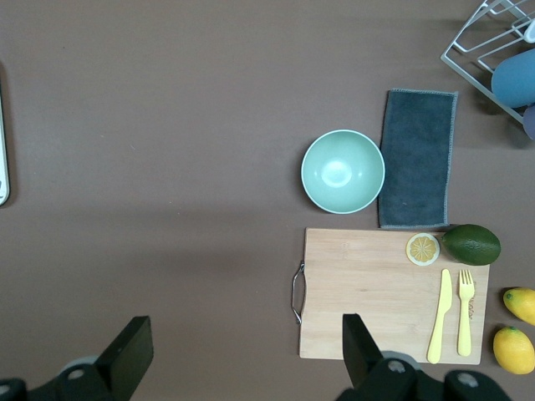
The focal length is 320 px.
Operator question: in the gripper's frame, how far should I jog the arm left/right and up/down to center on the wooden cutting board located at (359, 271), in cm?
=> 17.3 to the right, 11.0 down
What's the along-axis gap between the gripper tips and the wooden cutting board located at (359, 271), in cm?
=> 39.1
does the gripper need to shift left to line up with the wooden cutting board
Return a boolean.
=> False
